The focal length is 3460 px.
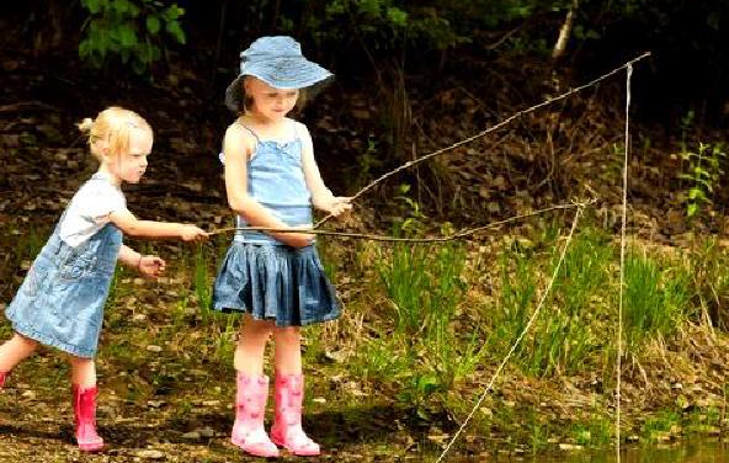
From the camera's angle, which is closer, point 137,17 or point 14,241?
point 14,241

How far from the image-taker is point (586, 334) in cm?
1651

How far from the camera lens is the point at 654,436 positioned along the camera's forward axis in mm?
14899

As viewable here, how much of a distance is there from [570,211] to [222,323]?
5.39 m

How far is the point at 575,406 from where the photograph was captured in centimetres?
1548

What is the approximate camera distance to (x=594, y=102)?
2417 cm

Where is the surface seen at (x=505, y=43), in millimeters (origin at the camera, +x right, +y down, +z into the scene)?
(1009, -1344, 24760)

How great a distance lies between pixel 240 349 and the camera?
1370 centimetres

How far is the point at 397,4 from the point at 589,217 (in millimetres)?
2757

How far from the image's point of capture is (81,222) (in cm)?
1309

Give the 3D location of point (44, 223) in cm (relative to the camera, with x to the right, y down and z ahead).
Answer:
(-176, -4, 1899)

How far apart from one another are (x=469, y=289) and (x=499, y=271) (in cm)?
43

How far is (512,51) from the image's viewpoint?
957 inches

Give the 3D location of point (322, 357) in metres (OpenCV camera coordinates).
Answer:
(-0.20, 0.59, 16.04)

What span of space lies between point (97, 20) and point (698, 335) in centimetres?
436

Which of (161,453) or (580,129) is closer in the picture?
(161,453)

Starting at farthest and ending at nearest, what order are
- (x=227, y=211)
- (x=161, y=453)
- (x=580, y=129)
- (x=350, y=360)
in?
(x=580, y=129) > (x=227, y=211) > (x=350, y=360) > (x=161, y=453)

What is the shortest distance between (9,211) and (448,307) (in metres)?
3.64

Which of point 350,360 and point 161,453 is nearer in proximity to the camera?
point 161,453

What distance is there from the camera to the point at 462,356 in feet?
53.2

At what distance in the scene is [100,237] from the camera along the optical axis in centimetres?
1320

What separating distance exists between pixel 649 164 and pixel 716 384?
24.2 ft

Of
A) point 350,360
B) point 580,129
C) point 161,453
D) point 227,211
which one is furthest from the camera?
point 580,129
